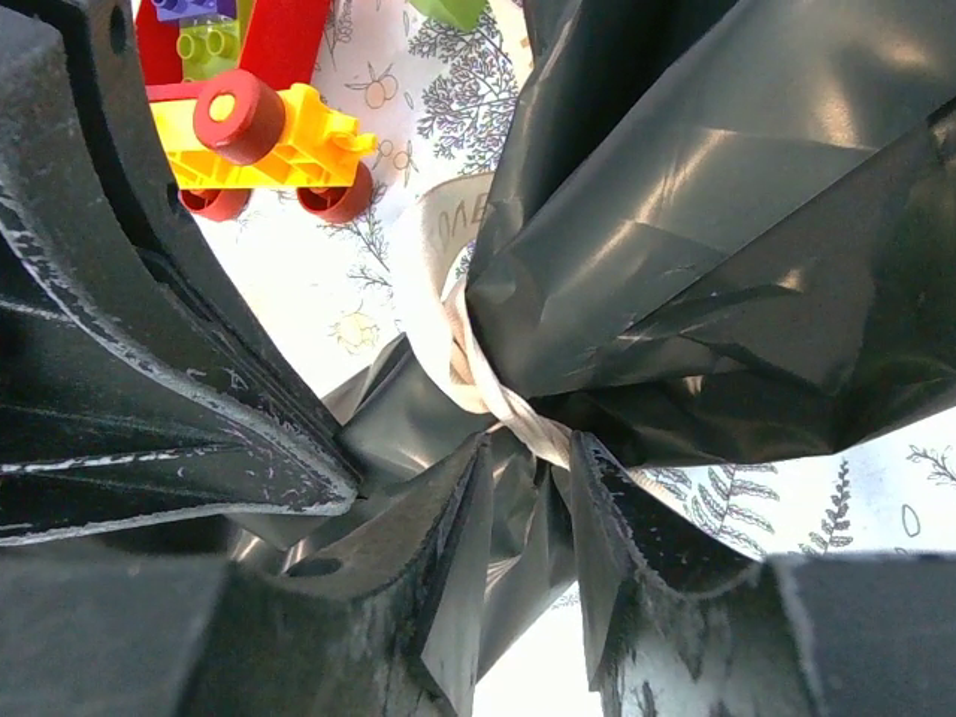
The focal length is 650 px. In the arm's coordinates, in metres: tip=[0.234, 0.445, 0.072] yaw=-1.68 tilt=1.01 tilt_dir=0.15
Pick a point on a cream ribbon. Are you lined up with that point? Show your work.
Cream ribbon: at (436, 227)
Where the gripper would land if lowered straight down: (530, 445)
Error right in the image ≈ -0.020 m
Error up in the image ≈ 0.051 m
Image right, in the arm's axes = (cos(yaw), sin(yaw)) = (cos(-1.68), sin(-1.68)) = (-0.109, -0.994)
Image up, in the arm's axes = (-sin(yaw), cos(yaw)) = (0.994, -0.109)
Move = error right · image right + error up · image up = -0.020 · (-0.109, -0.994) + 0.051 · (0.994, -0.109) = (0.053, 0.014) m
Goal = tip + move = (0.234, 0.445) + (0.053, 0.014) = (0.287, 0.459) m
Distance to move = √(0.053² + 0.014²) = 0.055 m
Lined up (within 0.02 m)? 0.055 ≥ 0.02, so no
